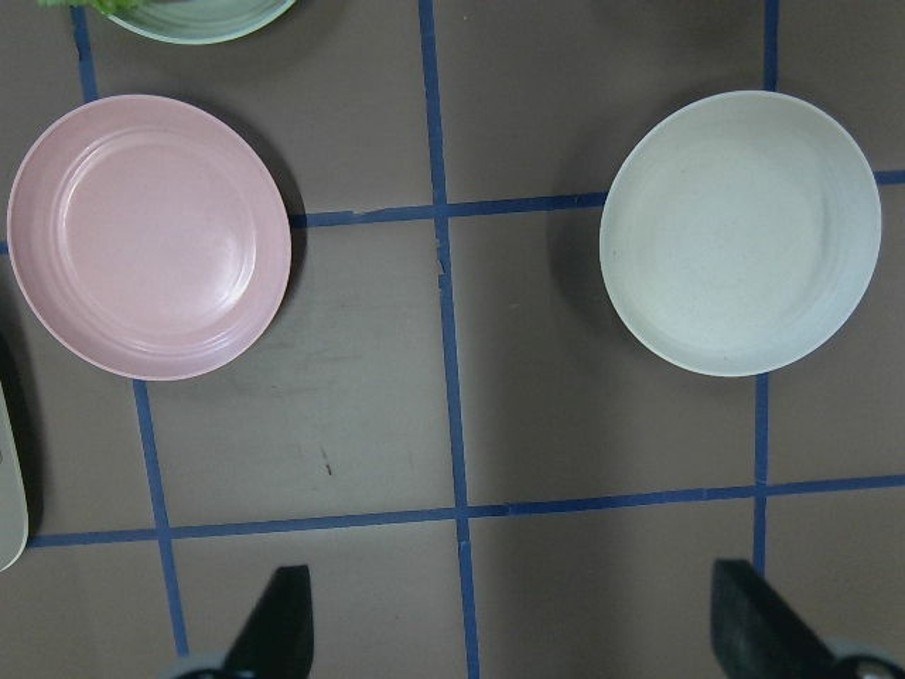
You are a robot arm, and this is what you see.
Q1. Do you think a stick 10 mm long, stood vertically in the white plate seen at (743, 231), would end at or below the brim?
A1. yep

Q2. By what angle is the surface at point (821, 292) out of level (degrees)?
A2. 25

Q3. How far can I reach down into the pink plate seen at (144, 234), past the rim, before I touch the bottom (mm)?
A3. 15

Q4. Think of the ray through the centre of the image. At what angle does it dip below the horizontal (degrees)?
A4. 79

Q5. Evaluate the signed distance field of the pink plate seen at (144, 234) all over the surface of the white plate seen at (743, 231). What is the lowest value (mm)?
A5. 225

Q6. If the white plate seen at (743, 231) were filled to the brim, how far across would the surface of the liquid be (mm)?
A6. 191

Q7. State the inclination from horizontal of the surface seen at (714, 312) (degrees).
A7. 3

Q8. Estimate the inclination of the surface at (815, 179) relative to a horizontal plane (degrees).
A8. 21

